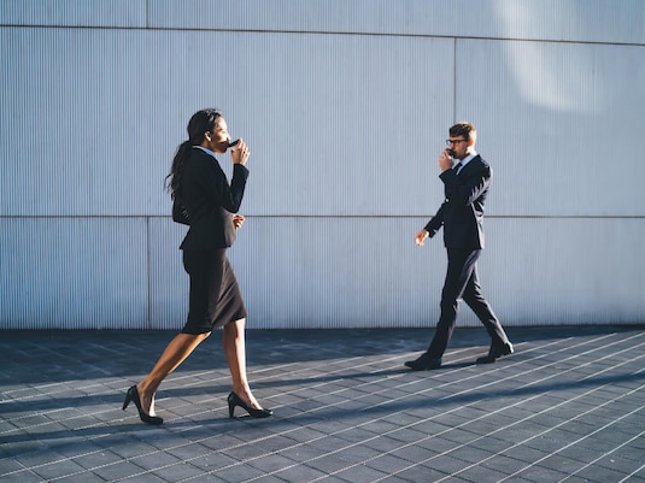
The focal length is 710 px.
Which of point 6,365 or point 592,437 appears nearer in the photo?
point 592,437

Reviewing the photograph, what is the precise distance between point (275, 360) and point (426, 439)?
2361 millimetres

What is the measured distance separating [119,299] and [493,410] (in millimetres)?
4496

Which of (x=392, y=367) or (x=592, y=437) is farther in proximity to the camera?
(x=392, y=367)

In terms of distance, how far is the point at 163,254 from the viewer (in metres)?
7.70

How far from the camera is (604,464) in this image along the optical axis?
147 inches

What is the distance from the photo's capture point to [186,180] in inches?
168

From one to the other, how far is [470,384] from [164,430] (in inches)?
92.7

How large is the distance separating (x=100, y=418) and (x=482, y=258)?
4825 mm

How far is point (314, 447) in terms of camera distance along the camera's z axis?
13.0ft

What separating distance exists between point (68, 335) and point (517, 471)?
5241 millimetres

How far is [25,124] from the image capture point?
24.8 feet

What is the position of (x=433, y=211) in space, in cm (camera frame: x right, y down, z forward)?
(123, -34, 790)

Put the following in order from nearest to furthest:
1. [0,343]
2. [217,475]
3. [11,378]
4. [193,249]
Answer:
[217,475], [193,249], [11,378], [0,343]

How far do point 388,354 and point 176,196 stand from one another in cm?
292

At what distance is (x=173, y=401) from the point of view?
4911 mm

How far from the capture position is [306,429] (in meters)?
4.31

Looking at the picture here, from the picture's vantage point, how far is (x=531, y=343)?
23.1ft

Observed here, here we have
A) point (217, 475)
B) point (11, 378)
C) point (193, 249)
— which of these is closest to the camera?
point (217, 475)

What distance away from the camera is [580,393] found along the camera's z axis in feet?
16.9

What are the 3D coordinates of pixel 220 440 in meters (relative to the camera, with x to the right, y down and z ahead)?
(-0.59, 1.15, 4.10)

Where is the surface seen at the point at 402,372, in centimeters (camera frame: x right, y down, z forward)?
(65, 107, 581)

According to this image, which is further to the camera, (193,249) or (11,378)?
(11,378)
